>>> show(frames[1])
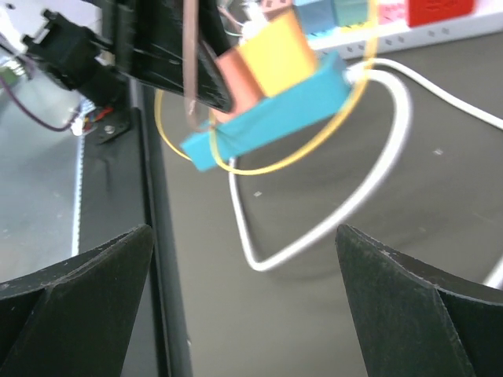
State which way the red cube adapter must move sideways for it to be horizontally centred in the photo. left
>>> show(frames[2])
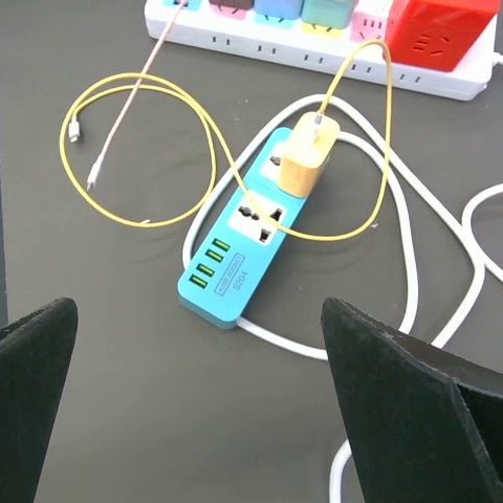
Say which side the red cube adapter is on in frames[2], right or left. right
